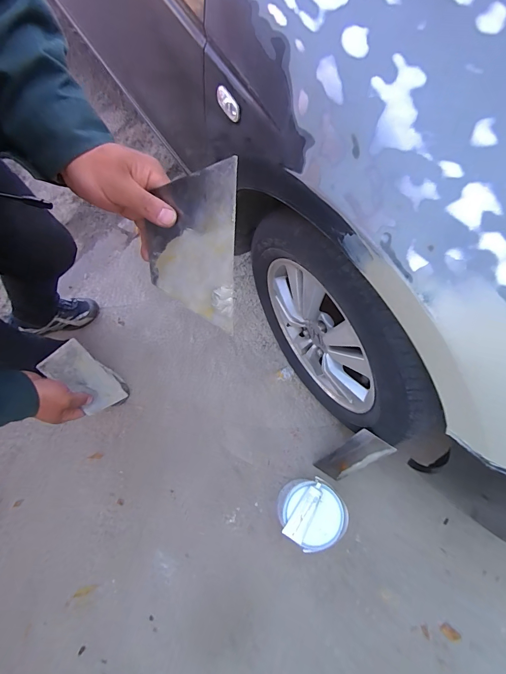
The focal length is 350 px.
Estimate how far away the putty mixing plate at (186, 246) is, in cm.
37.0
